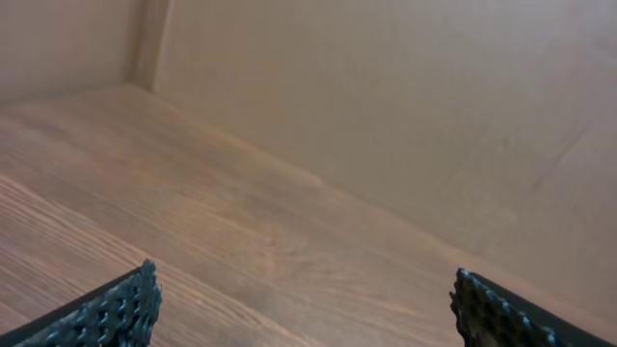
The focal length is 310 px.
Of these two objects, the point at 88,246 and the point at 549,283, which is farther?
the point at 549,283

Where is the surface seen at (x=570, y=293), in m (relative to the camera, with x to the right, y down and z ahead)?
(0.556, 0.254, 0.661)

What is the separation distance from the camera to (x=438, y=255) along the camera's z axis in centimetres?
60.5

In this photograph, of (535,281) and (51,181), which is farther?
(535,281)

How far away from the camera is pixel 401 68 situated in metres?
0.578

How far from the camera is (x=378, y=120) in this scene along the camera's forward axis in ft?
2.039

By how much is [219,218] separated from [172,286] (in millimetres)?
133

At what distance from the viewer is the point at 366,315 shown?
0.413 m

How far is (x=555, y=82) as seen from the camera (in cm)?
53.0

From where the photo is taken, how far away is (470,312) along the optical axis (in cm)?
8.9

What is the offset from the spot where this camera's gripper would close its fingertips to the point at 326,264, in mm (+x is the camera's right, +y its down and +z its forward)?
(26, 101, 372)

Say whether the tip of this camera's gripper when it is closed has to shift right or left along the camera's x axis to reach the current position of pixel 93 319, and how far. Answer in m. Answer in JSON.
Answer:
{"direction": "left", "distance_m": 0.047}

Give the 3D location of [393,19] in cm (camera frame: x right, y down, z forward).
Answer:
(15.0, -27.4, 55.2)

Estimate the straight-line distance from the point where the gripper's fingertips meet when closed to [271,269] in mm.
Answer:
338

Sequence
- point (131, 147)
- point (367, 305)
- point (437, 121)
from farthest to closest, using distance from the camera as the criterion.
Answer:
point (437, 121) → point (131, 147) → point (367, 305)

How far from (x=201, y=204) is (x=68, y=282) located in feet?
0.624

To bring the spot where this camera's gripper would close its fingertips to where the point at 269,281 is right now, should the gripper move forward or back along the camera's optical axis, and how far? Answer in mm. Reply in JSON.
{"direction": "forward", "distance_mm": 304}

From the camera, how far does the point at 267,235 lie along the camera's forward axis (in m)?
0.470

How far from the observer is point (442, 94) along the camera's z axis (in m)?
0.578

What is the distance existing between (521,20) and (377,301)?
50.7 centimetres

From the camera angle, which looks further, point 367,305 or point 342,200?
point 342,200

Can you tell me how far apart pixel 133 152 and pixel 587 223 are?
0.844 m

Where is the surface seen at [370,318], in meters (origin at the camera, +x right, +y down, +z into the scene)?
(0.081, 0.191, 0.412)

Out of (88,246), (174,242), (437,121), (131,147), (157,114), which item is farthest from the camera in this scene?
(157,114)

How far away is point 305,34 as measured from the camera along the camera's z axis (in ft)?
1.953

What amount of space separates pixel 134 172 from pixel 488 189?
2.104ft

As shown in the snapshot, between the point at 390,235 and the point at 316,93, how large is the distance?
1.039ft
